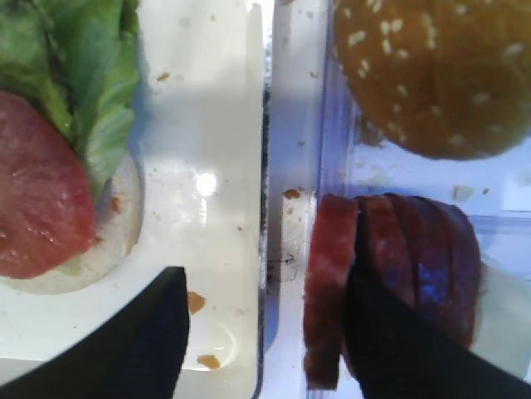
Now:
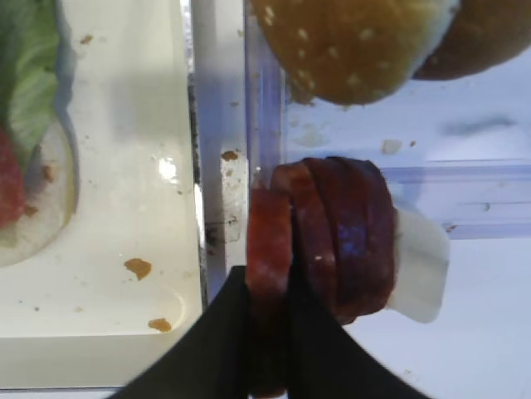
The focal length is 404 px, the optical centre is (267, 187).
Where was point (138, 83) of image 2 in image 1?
[208, 120]
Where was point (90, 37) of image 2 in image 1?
[167, 75]
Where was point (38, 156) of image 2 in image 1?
[109, 188]
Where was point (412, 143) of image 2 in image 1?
[486, 190]
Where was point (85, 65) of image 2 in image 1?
[160, 101]
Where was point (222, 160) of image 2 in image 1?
[284, 198]
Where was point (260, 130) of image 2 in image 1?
[325, 170]
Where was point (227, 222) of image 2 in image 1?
[284, 260]
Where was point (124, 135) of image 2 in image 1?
[190, 169]
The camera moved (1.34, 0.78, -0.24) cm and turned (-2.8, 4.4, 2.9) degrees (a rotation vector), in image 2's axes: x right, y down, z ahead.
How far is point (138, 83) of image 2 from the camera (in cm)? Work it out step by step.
In image 1: (208, 120)
Lens distortion: small
Without the rotation = (208, 120) rotated by (2.8, -4.4, -2.9) degrees = (171, 102)
Parallax in x = 171 − 138 = 33 px
Pixels from centre = 171 − 267 = -96 px
Depth = (focal length × move right − pixels from centre × move ahead) ÷ parallax = (404 × 1.34 − (-96) × (-0.24)) ÷ 33 = (541.36 − 23.04) ÷ 33 = 518.32 ÷ 33 = 15.7 cm
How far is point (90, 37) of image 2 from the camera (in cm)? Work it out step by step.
In image 1: (167, 75)
Lens distortion: small
Without the rotation = (167, 75) rotated by (2.8, -4.4, -2.9) degrees = (125, 57)
Parallax in x = 125 − 90 = 35 px
Pixels from centre = 125 − 267 = -142 px
Depth = (focal length × move right − pixels from centre × move ahead) ÷ parallax = (404 × 1.34 − (-142) × (-0.24)) ÷ 35 = (541.36 − 34.08) ÷ 35 = 507.28 ÷ 35 = 14.5 cm
